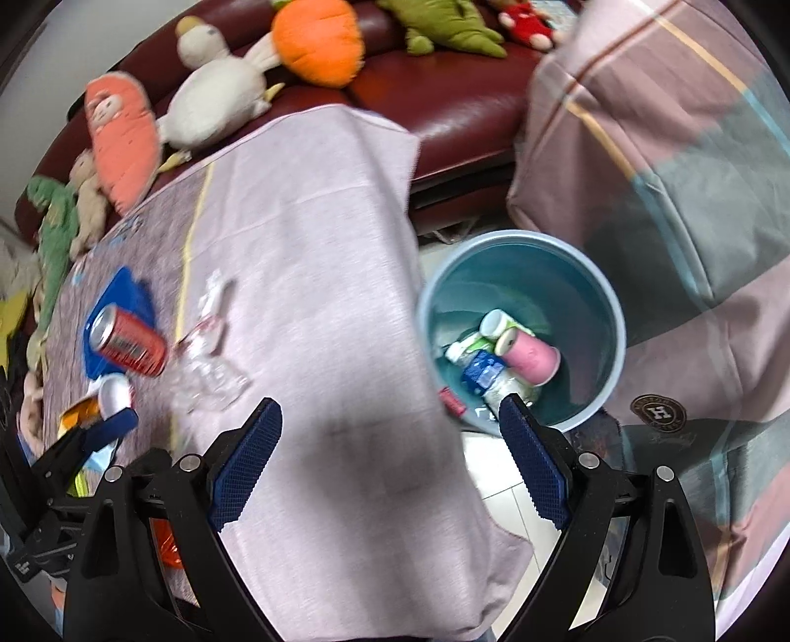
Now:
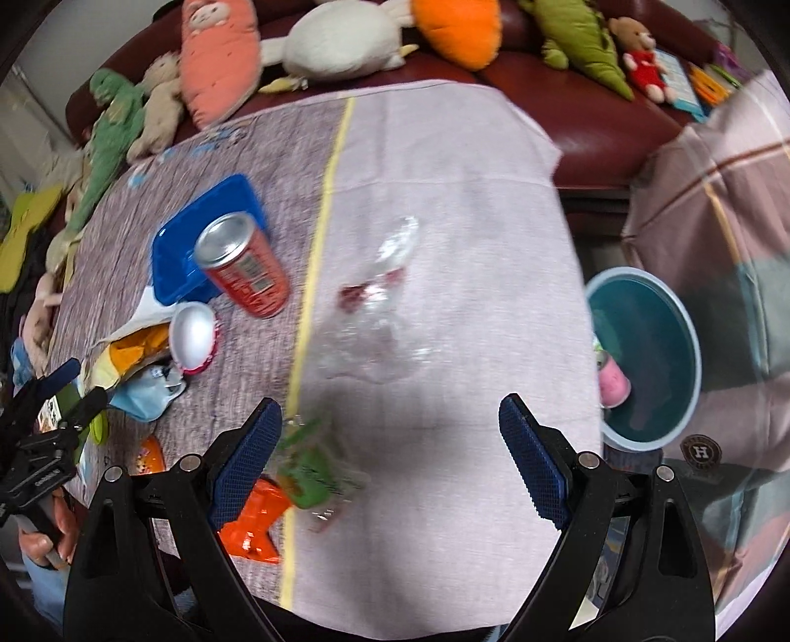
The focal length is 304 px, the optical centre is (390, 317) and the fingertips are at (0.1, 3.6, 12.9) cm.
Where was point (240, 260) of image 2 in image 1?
[111, 340]
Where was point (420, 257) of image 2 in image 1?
[241, 298]
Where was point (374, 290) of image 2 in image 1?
[191, 339]
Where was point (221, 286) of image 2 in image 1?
[111, 360]
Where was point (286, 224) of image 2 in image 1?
[164, 297]
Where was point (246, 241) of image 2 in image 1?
[111, 326]
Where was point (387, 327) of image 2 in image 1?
[198, 367]
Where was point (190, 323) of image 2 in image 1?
[113, 391]
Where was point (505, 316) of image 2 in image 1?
[306, 333]
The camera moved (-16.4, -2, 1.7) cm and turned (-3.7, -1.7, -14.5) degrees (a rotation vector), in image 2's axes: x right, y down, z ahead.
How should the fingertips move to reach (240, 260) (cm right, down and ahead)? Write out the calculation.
In image 1: (111, 340)
Lens distortion: too large to triangulate
Depth: about 20.1 cm
Right of the camera: about -11.1 cm
Down from the camera: about -4.2 cm
Offset = (right, down, depth) - fingertips = (-11.1, -4.2, 20.1) - (0.1, 3.6, 12.9) = (-11.2, -7.8, 7.2) cm
Would closing now pinch that exact spot? no
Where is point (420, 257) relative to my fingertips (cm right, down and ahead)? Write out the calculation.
In image 1: (241, 298)
Lens distortion: too large to triangulate
Depth: about 27.6 cm
Right of the camera: about 2.8 cm
Down from the camera: about -5.6 cm
Offset = (right, down, depth) - fingertips = (2.8, -5.6, 27.6) - (0.1, 3.6, 12.9) = (2.7, -9.2, 14.7) cm
Would closing now pinch that exact spot? no
